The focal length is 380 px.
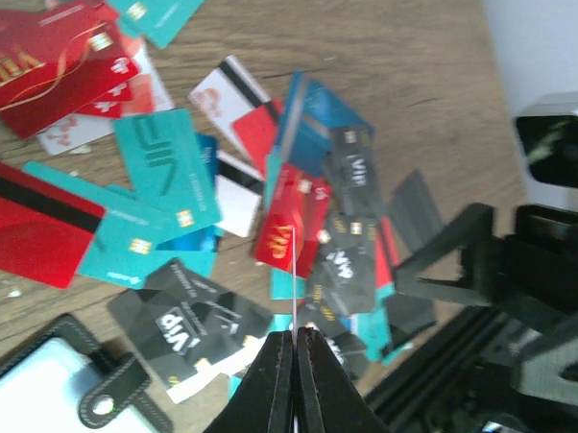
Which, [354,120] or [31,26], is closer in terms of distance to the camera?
[31,26]

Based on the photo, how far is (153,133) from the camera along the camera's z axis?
10.11 inches

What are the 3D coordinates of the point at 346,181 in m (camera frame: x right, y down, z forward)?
(0.054, -0.033, 0.354)

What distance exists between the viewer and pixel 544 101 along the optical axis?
0.194 metres

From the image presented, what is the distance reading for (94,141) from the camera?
0.237m

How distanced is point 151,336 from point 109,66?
17.8cm

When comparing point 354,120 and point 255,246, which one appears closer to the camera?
point 255,246

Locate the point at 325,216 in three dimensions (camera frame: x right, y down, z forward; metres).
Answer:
(0.032, 0.000, 0.335)

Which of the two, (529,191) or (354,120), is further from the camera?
(529,191)

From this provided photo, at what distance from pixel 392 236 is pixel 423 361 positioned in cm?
14.3

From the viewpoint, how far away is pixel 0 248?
205 mm

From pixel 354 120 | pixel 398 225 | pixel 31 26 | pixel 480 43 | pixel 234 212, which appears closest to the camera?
pixel 31 26

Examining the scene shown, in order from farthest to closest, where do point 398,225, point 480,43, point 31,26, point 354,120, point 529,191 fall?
point 529,191, point 480,43, point 398,225, point 354,120, point 31,26

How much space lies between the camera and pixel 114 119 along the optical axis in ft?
0.798

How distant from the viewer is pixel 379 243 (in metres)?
0.374

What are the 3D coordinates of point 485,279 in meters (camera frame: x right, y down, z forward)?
(0.125, 0.040, 0.236)

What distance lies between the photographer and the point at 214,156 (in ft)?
0.925

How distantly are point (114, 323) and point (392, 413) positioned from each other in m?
0.283

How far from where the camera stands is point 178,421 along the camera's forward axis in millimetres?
253

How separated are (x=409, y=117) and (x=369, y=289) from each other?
0.657 ft

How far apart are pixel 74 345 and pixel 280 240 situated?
15.7 cm

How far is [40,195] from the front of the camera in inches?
8.57

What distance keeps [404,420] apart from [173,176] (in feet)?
1.078
